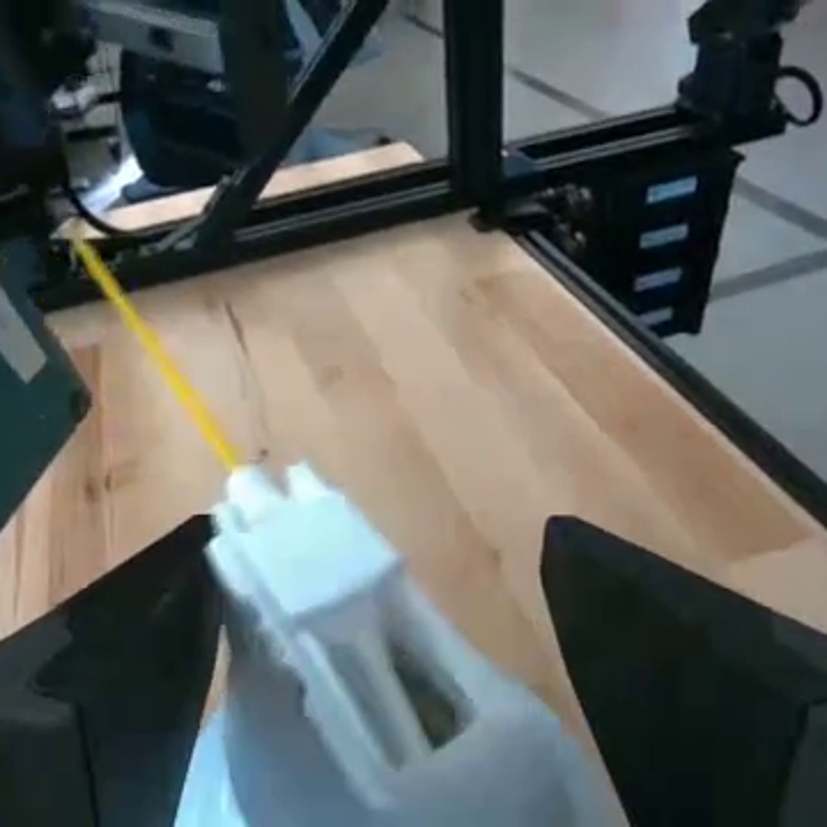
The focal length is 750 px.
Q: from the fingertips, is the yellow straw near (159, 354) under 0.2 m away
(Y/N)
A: N
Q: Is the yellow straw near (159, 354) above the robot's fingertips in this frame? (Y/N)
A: Y
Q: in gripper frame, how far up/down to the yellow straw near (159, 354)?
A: down 0.074 m
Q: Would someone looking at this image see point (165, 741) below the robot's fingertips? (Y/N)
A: Y
